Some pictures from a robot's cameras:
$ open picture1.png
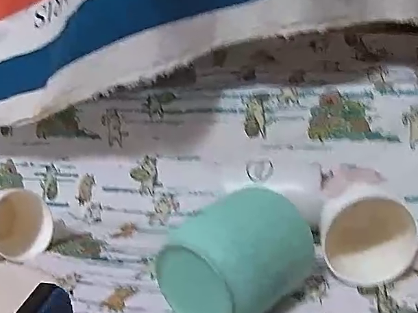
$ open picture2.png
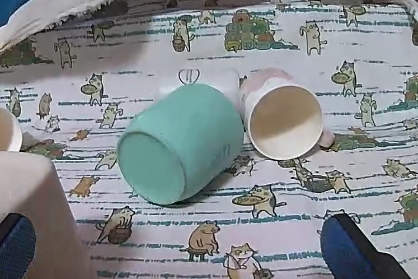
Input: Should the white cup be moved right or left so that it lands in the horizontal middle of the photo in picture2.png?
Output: left
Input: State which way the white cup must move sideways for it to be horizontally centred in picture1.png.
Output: right
